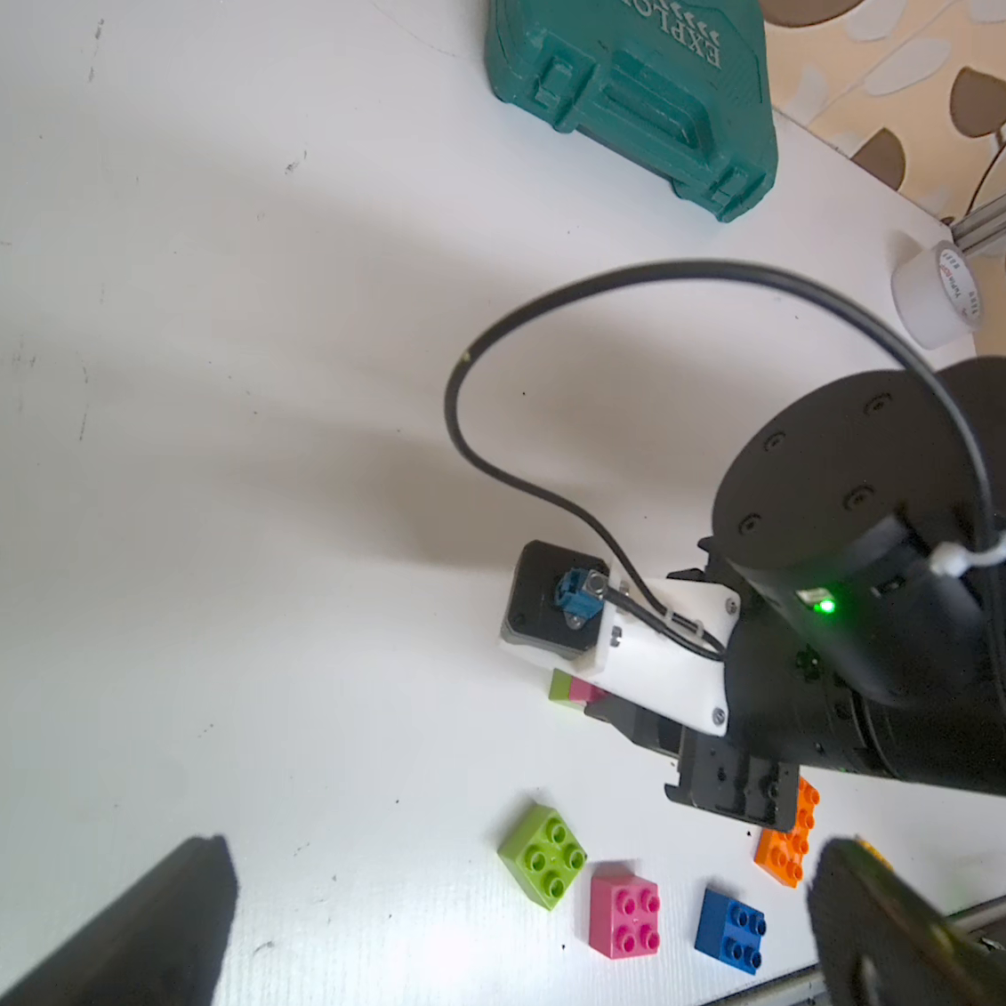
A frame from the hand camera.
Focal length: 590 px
How wide do my fingers need to spread to hold the pink brick at column 623, row 895? Answer: 1.4 in.
So which is further, the pink brick at column 623, row 895 or the small orange brick at column 783, row 850? Answer: The small orange brick.
In the actual world, the small orange brick at column 783, row 850 is how far from the pink brick at column 623, row 895? Answer: 5.4 in.
